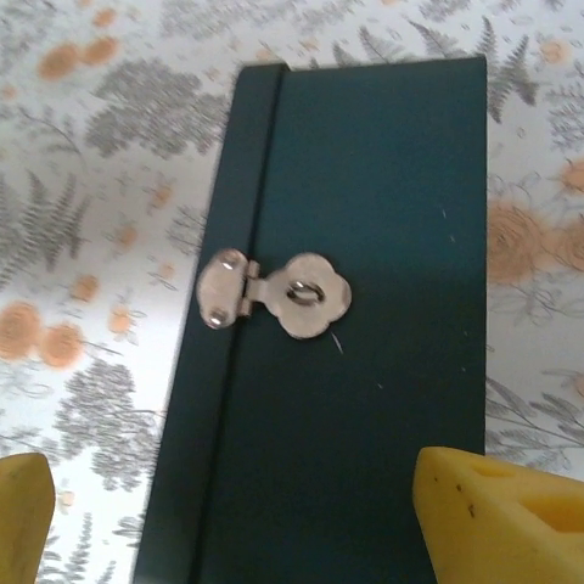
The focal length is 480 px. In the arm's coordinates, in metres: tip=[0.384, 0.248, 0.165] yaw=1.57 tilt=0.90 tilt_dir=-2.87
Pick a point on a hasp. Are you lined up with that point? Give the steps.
Hasp: at (273, 292)
Where the gripper would land if it went straight down: (266, 477)
Offset right in the picture ≈ 0.006 m
Offset up in the picture ≈ 0.045 m
Picture right, in the arm's axes = (cos(yaw), sin(yaw)) = (cos(1.57), sin(1.57)) = (0.001, 1.000)
Picture up, in the arm's axes = (-sin(yaw), cos(yaw)) = (-1.000, 0.001)
Move = offset right * picture right + offset up * picture up = 0.006 * (0.001, 1.000) + 0.045 * (-1.000, 0.001) = (-0.045, 0.006) m
Target = tip + move = (0.384, 0.248) + (-0.045, 0.006) = (0.339, 0.254) m
Distance to move = sqrt((-0.045)^2 + 0.006^2) = 0.045 m
Lined up (within 0.02 m)? 0.045 >= 0.02, so no
